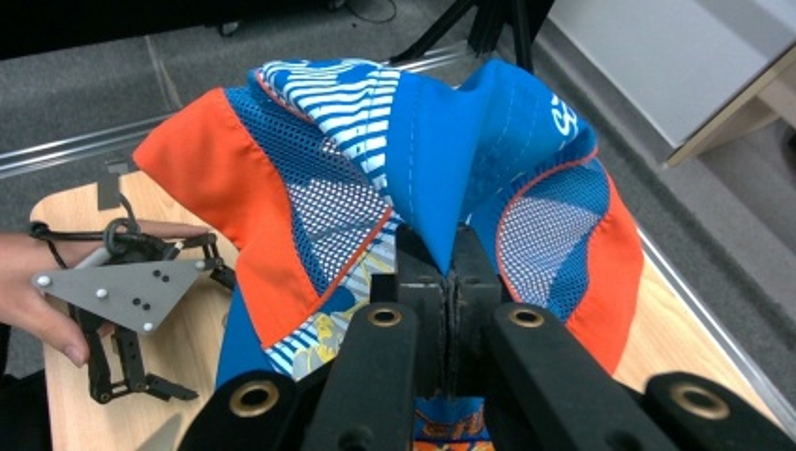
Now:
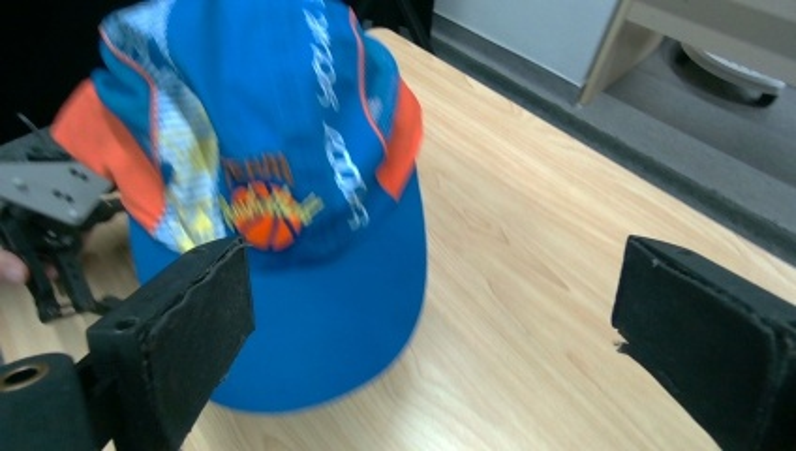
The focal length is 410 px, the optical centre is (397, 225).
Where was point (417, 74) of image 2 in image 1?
hidden
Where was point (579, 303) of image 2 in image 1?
out of view
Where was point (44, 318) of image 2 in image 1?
[97, 399]
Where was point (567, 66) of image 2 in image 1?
[669, 121]
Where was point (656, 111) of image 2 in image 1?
[746, 196]
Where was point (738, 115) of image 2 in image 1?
out of view
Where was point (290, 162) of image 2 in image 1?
out of view
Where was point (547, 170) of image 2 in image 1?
[636, 328]
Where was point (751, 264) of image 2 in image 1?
out of view
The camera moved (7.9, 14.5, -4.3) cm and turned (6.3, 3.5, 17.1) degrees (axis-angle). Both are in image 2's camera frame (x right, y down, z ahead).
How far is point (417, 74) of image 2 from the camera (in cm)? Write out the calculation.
Same point in image 1: hidden, so can't triangulate
Depth by eye ≈ 59.5 cm
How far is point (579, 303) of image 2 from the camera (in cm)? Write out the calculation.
Same point in image 1: out of view, so can't triangulate
Depth by eye ≈ 37.4 cm
